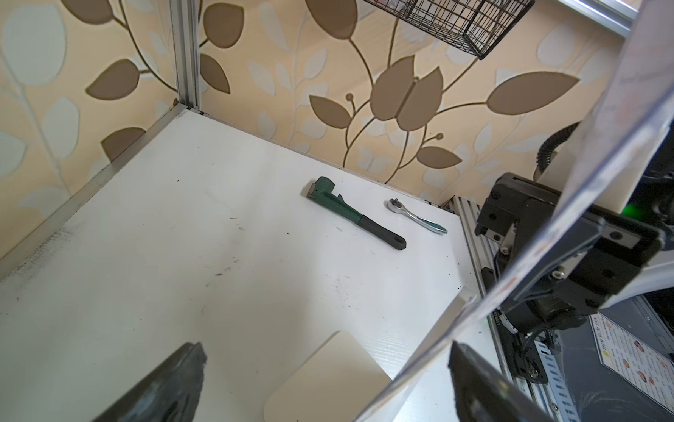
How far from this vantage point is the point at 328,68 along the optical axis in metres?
0.54

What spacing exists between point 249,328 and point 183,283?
108 mm

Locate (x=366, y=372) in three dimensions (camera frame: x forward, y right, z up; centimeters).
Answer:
(35.6, 4.0, -21.3)

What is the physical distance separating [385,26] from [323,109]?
198 millimetres

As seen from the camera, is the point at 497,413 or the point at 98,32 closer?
the point at 497,413

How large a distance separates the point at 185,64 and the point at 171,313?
48.4 cm

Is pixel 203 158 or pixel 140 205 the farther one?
pixel 203 158

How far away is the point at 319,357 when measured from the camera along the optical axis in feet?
1.13

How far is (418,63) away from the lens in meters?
0.52

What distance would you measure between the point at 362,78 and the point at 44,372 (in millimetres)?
628

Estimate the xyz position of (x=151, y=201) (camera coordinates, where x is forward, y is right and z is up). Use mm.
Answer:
(390, -297, 14)

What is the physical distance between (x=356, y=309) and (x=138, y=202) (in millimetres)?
380

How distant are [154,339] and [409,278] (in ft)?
1.33

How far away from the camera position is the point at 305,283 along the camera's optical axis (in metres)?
0.40

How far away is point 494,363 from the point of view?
0.44 m

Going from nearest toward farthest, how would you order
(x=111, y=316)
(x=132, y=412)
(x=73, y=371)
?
1. (x=132, y=412)
2. (x=73, y=371)
3. (x=111, y=316)

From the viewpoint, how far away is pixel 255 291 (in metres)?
0.37

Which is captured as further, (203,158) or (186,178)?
(203,158)

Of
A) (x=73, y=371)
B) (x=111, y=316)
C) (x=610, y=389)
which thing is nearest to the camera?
(x=73, y=371)

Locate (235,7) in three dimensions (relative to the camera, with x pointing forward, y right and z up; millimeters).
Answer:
(481, -198, 367)

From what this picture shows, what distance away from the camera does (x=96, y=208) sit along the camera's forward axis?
1.157ft

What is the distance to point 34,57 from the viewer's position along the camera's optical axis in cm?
27.0

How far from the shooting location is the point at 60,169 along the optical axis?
0.34 m
